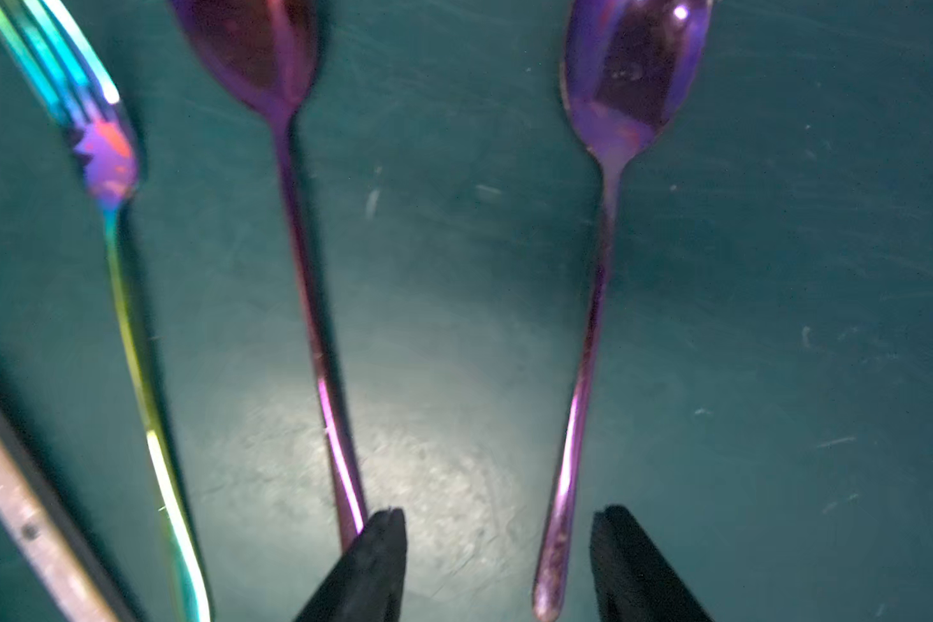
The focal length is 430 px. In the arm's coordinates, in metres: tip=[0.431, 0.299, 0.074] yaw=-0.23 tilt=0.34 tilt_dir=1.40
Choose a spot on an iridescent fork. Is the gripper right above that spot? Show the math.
Iridescent fork: at (51, 50)
Where the gripper would land: (507, 431)
Error right in the picture: about -0.142 m
Error up in the picture: about 0.116 m
Picture right, in the arm's axes = (cos(yaw), sin(yaw)) = (cos(-0.23), sin(-0.23)) = (0.974, -0.228)
Picture up, in the arm's axes = (-sin(yaw), cos(yaw)) = (0.228, 0.974)
Move = error right * picture right + error up * picture up = -0.142 * (0.974, -0.228) + 0.116 * (0.228, 0.974) = (-0.112, 0.145) m
Goal = tip + move = (0.431, 0.299) + (-0.112, 0.145) = (0.319, 0.444) m
Length of the move = sqrt((-0.112)^2 + 0.145^2) = 0.183 m
Lined up (within 0.02 m)? 0.183 >= 0.02, so no
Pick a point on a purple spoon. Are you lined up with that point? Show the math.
Purple spoon: at (641, 9)
Where the gripper would land: (507, 431)
Error right in the picture: about 0.033 m
Error up in the picture: about 0.120 m
Picture right, in the arm's axes = (cos(yaw), sin(yaw)) = (cos(-0.23), sin(-0.23)) = (0.974, -0.228)
Picture up, in the arm's axes = (-sin(yaw), cos(yaw)) = (0.228, 0.974)
Move = error right * picture right + error up * picture up = 0.033 * (0.974, -0.228) + 0.120 * (0.228, 0.974) = (0.060, 0.109) m
Goal = tip + move = (0.431, 0.299) + (0.060, 0.109) = (0.491, 0.408) m
Length of the move = sqrt(0.060^2 + 0.109^2) = 0.124 m
Lined up (within 0.02 m)? 0.124 >= 0.02, so no
